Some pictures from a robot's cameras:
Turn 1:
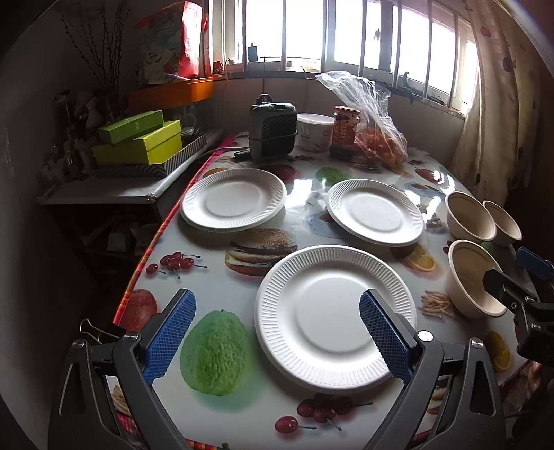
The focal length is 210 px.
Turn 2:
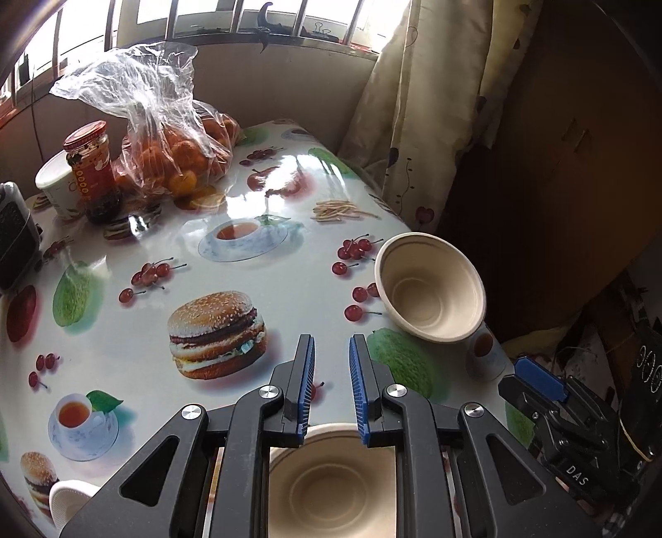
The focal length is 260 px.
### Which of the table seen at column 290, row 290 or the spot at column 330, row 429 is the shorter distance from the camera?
spot at column 330, row 429

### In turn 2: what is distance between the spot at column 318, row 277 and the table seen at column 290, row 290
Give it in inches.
1.4

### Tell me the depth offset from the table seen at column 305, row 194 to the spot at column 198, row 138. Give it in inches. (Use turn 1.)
6.9

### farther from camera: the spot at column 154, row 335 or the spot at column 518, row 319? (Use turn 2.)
spot at column 518, row 319

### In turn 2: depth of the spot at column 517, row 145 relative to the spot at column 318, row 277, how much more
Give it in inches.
12.1

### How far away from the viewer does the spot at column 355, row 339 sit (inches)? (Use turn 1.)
7.2

